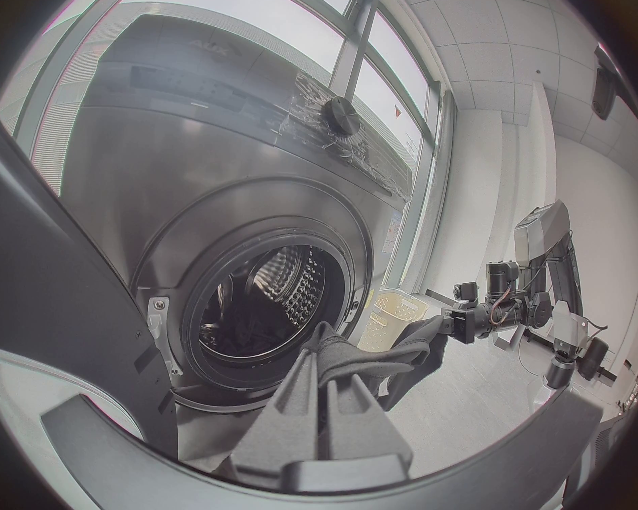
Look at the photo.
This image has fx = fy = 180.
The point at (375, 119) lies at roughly 42.6 in from the camera.
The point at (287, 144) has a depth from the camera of 6.9 in.
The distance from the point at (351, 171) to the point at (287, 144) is 4.4 in.
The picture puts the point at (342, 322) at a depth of 15.8 in.
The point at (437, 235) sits 79.8 in from the camera.
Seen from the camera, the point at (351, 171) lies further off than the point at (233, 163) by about 3.9 in.
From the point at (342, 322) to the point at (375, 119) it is 55.6 in.
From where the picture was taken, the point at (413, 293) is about 82.4 in away.
